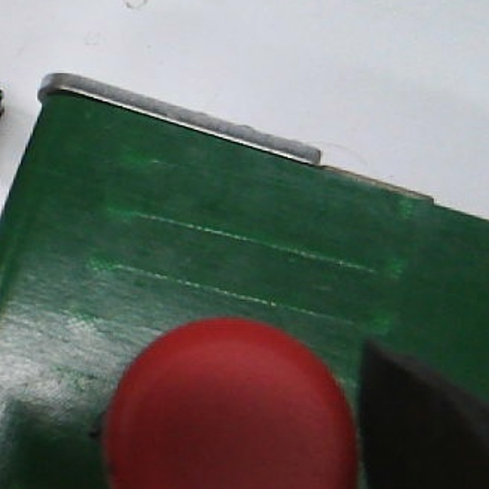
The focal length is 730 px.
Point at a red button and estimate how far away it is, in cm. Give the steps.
Location: (233, 445)
Opposite edges: (105, 453), (355, 453)
Size in pixels = 355 − 105 = 250 px
True size ≈ 4.0 cm
Depth = focal length × true size ÷ size in pixels = 730 × 4.0 ÷ 250 = 11.7 cm
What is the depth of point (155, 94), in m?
0.28
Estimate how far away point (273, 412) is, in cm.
11.7
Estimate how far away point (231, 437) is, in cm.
11.6
